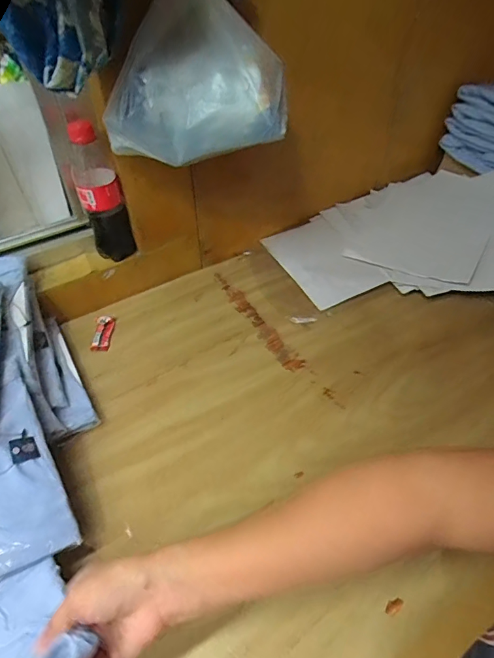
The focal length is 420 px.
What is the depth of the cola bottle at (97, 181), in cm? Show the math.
Edge pixels: (76, 119), (123, 260)
Actual span ≈ 20.6 cm
Span in the image = √((123 − 76)² + (260 − 119)²) = 149 px
Distance = focal length × actual span / span in the image = 420 × 20.6 / 149 = 58.1 cm
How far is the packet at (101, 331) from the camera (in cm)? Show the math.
Edge pixels: (108, 316), (99, 351)
Actual span ≈ 5.3 cm
Span in the image = √((108 − 99)² + (351 − 316)²) = 36 px
Distance = focal length × actual span / span in the image = 420 × 5.3 / 36 = 61.8 cm
